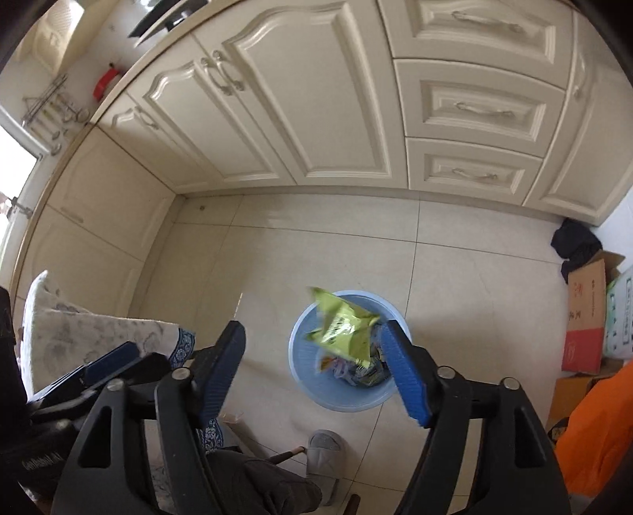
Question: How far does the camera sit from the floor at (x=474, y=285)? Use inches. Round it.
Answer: 25

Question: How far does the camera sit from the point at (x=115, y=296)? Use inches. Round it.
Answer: 38

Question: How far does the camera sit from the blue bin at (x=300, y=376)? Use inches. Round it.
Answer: 19

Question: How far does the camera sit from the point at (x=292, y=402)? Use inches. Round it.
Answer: 27

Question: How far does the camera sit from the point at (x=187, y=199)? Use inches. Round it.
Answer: 52

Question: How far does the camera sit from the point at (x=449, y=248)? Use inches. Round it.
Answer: 28

